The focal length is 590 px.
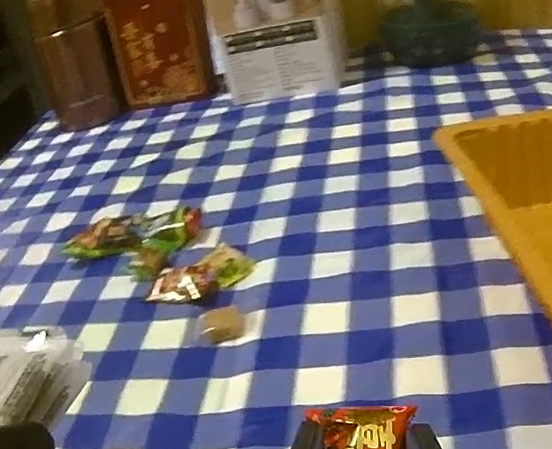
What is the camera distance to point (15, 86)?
36.89 inches

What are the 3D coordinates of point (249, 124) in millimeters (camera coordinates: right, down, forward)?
(-30, -108, 651)

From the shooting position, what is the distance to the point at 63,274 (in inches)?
18.69

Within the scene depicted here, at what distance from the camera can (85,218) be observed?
0.55 m

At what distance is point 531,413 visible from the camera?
10.32 inches

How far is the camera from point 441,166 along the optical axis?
48.8 cm

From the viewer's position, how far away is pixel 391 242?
41.0 centimetres

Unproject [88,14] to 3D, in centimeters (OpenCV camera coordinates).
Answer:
(-24.2, -26.8, 71.1)

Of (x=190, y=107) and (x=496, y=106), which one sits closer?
(x=496, y=106)

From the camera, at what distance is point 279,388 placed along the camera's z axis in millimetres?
319

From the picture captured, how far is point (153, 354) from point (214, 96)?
459mm

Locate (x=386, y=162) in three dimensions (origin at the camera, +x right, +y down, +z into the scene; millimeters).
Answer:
(94, -54, 511)

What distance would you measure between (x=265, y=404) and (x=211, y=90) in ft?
1.74

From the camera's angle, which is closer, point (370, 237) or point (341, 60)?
point (370, 237)

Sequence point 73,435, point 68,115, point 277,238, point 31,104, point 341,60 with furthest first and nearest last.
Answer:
point 31,104, point 68,115, point 341,60, point 277,238, point 73,435

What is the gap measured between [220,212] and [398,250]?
16.7 cm

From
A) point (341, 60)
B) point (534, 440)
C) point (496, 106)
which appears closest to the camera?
point (534, 440)

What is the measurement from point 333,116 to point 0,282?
1.187 feet

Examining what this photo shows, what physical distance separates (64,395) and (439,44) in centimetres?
60.1

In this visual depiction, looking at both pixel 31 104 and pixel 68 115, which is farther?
pixel 31 104

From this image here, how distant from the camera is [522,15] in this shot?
74.7cm

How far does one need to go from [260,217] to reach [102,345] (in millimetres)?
162

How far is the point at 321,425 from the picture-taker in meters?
0.13
